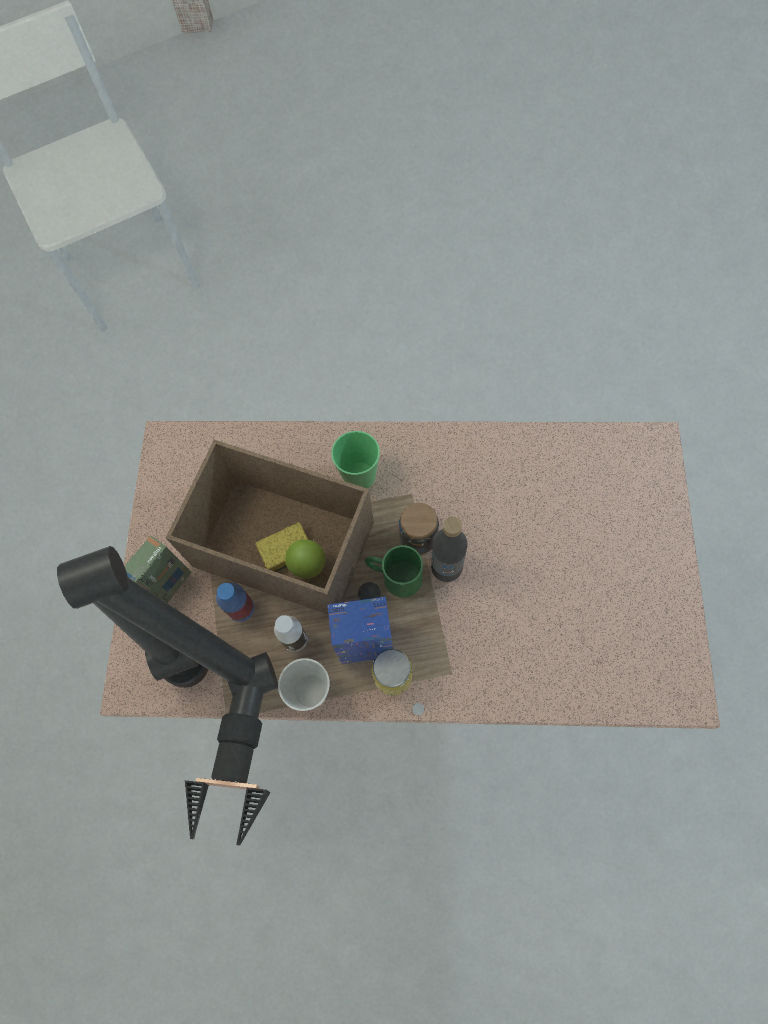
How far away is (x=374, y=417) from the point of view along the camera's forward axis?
258.1 centimetres

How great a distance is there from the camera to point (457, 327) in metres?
2.704

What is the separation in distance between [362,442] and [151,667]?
0.559m

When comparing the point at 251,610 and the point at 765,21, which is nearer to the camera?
the point at 251,610

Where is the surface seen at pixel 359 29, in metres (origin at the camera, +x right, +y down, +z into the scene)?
(-0.110, -2.160, 3.298)

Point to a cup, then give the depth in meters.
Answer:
(356, 458), 1.475 meters

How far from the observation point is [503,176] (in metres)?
2.957

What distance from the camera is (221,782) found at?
1156 mm

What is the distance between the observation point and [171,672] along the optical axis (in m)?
1.252

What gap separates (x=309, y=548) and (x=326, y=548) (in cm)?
9.9

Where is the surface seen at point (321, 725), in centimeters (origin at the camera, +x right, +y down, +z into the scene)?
(-18.7, 64.0, 220.9)

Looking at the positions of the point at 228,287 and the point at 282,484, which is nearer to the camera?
the point at 282,484

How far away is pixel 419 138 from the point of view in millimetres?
3048

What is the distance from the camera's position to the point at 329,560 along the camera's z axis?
141.6 centimetres

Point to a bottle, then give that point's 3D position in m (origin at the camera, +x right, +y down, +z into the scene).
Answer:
[449,551], at (0.111, 0.067, 1.249)

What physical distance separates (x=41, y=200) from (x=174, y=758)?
1.826 m

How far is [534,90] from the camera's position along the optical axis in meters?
3.122

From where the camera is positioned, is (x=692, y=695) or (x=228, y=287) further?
(x=228, y=287)

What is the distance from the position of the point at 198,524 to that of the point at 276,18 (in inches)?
118.43
